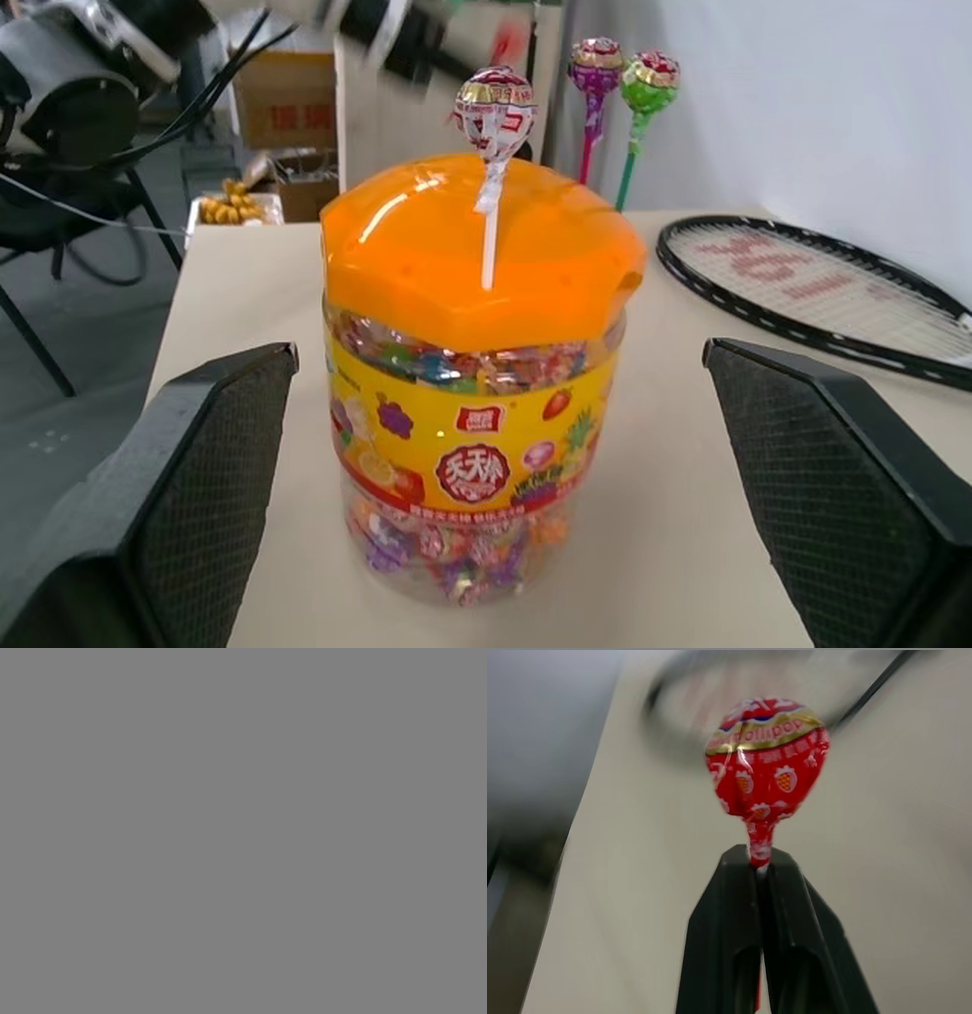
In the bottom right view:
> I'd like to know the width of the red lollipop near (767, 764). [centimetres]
Just about 2.8 centimetres.
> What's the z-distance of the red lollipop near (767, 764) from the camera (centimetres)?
The red lollipop near (767, 764) sits about 7.2 centimetres away.
